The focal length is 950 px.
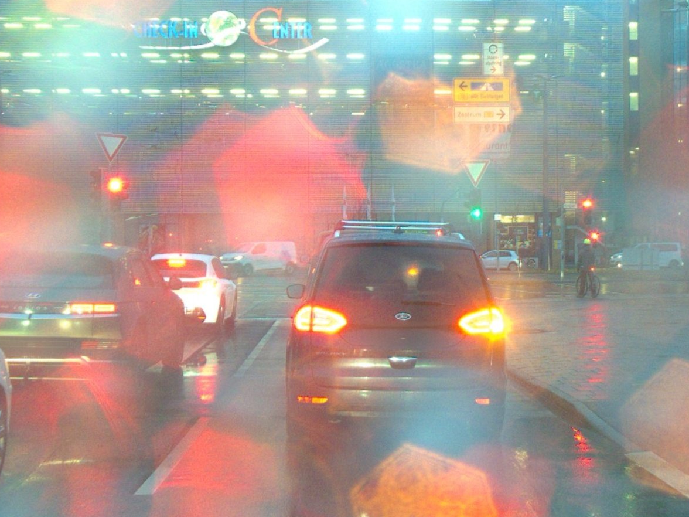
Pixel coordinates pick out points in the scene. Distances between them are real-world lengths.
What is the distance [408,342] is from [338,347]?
522 mm

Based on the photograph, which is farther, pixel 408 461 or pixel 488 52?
pixel 488 52

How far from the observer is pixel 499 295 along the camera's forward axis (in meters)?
7.17

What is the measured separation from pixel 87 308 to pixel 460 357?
4.25 meters

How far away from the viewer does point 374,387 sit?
7077 millimetres

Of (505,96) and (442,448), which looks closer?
(442,448)

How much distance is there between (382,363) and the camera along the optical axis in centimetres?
710

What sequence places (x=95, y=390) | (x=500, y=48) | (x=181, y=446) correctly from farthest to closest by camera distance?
(x=500, y=48)
(x=95, y=390)
(x=181, y=446)

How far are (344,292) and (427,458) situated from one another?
1.34 meters

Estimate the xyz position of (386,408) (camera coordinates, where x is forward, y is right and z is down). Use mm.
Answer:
(7120, 321, 1077)

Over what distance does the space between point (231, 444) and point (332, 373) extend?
35.7 inches

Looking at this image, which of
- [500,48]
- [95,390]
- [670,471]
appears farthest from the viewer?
[500,48]

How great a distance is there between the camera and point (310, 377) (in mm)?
7157

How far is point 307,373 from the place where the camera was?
7126 millimetres

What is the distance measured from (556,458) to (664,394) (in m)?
3.37

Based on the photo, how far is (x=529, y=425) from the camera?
23.2 ft

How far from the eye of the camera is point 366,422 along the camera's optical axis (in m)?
7.11

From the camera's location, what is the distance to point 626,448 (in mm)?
7392

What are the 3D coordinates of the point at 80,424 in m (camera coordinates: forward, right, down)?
(9.47, -2.57, 1.54)

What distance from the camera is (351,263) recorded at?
7.19m

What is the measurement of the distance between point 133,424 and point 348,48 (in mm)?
18963

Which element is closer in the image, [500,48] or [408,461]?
[408,461]

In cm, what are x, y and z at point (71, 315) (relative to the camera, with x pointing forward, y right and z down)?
(961, -270, 53)
